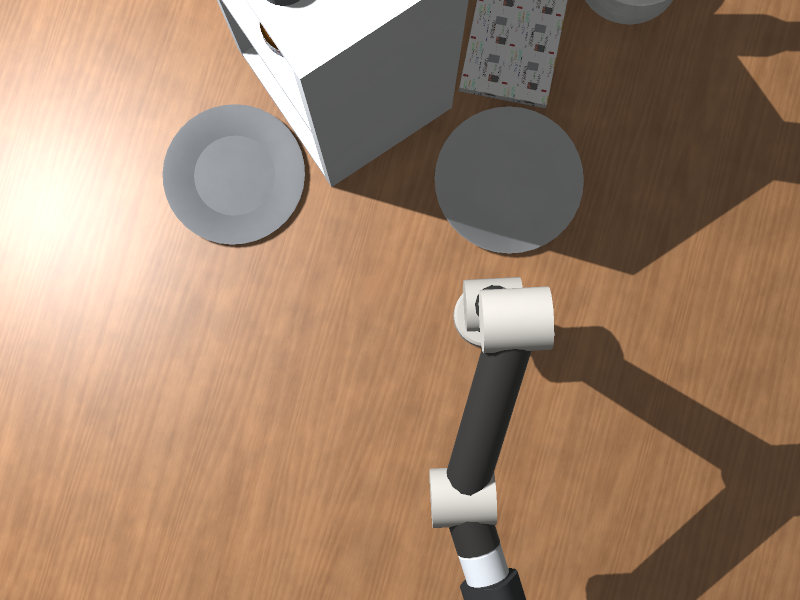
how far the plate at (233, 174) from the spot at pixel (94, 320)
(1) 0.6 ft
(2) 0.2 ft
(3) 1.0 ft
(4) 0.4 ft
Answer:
3
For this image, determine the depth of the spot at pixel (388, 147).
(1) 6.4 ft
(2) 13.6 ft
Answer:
1
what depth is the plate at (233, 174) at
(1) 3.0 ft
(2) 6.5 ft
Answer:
2
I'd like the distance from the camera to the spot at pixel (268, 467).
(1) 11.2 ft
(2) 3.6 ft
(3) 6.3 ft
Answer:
3
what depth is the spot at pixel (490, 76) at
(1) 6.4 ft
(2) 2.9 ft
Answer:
1
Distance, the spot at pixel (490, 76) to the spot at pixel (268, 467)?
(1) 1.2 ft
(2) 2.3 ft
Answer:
2
